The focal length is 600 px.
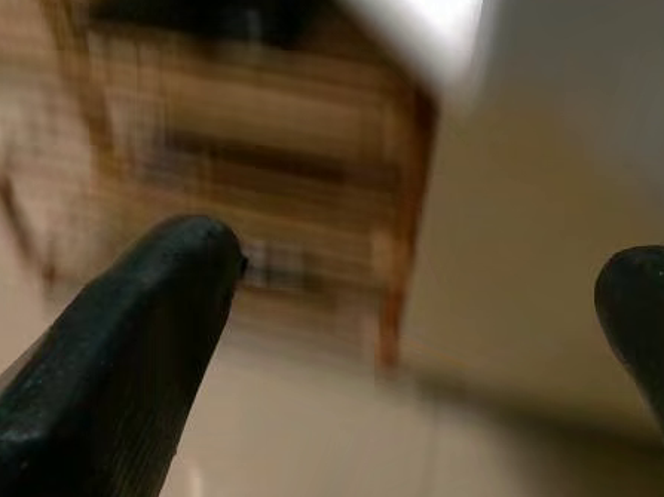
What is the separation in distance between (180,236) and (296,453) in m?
0.821

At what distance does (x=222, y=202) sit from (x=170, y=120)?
131mm

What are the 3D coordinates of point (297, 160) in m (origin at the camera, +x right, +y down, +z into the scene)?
(-0.046, -0.123, 0.838)

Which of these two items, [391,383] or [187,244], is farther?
[391,383]

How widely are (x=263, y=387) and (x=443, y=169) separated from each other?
0.499 metres

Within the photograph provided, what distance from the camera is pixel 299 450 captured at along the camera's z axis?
0.859 m

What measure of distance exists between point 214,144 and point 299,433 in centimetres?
42.7

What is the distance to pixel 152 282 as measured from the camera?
75mm

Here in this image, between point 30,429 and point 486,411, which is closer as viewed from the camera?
point 30,429

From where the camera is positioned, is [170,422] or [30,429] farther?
[170,422]

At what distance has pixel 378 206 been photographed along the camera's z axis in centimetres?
79.6

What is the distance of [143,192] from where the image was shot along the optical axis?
902 millimetres

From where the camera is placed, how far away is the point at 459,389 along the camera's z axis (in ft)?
2.979

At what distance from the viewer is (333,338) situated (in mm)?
968

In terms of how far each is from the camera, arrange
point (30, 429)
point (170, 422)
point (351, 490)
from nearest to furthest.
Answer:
point (30, 429), point (170, 422), point (351, 490)

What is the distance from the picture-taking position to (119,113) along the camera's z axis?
0.864 m

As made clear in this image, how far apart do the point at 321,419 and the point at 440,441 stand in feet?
0.565

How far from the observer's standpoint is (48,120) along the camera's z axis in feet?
3.055

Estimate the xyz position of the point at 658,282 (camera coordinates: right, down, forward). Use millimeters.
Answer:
(47, 5, 83)

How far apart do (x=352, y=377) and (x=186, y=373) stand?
33.82 inches

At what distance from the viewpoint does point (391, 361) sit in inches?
36.17

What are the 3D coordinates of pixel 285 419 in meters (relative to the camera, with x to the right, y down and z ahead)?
(-0.064, 0.243, 0.883)

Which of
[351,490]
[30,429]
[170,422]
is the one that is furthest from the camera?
[351,490]
